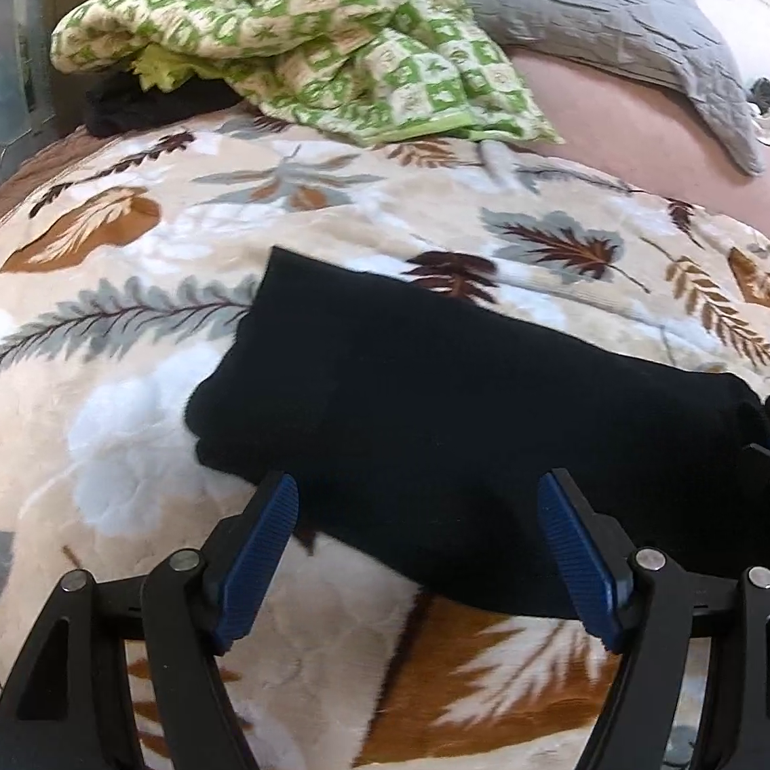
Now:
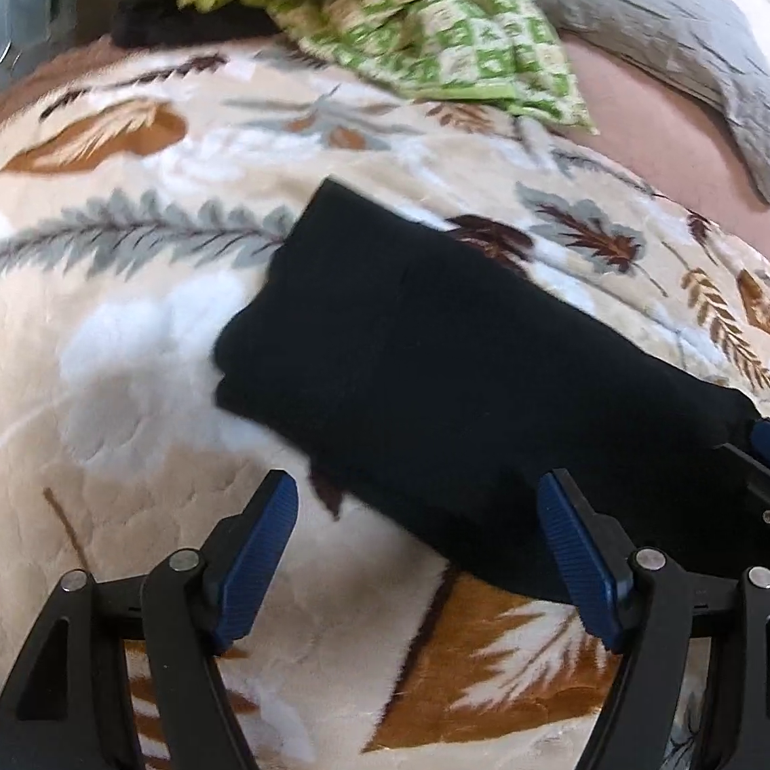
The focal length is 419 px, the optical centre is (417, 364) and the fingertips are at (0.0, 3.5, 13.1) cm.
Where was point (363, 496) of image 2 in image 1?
[333, 534]
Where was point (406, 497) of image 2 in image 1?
[374, 531]
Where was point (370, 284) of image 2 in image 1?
[319, 340]
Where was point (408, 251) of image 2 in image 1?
[358, 301]
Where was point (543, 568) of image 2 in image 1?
[525, 582]
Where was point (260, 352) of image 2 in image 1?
[224, 414]
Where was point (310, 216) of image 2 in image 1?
[267, 283]
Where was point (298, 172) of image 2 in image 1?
[262, 240]
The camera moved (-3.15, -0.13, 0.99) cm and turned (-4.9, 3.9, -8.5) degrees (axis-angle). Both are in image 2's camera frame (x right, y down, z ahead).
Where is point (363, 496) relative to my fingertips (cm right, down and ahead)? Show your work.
Match in image 1: (333, 534)
Lens distortion: too large to triangulate
Depth ≈ 14.2 cm
Right of the camera ≈ -1.9 cm
Down from the camera ≈ 4.7 cm
From the fingertips = (right, down, depth) - fingertips = (-1.9, 4.7, 14.2) - (0.0, 3.5, 13.1) = (-1.9, 1.2, 1.1) cm
Between the fingers? maybe
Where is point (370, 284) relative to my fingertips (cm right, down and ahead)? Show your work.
Match in image 1: (319, 340)
Lens distortion: small
Corrected for the turn = (319, 340) rotated by (4.9, -3.9, 8.5) degrees = (295, 286)
Parallax in x = 295 - 370 = -75 px
Pixels from centre = 295 - 417 = -122 px
Depth = (focal length · move right - pixels from centre · move ahead) / parallax = (419 · (-3.15) - (-122) · 0.99) / (-75) = (-1319.85 - (-120.78)) / (-75) = -1199.07 / (-75) = 16.0 cm
Right of the camera = (x - centre x) · depth / focal length = (370 - 417) · 16.0 / 419 = -1.8 cm
Down from the camera = (y - centre y) · depth / focal length = (284 - 364) · 16.0 / 419 = -3.1 cm
From the fingertips = (right, down, depth) - fingertips = (-1.8, -3.1, 16.0) - (0.0, 3.5, 13.1) = (-1.8, -6.6, 2.9) cm
Between the fingers? no
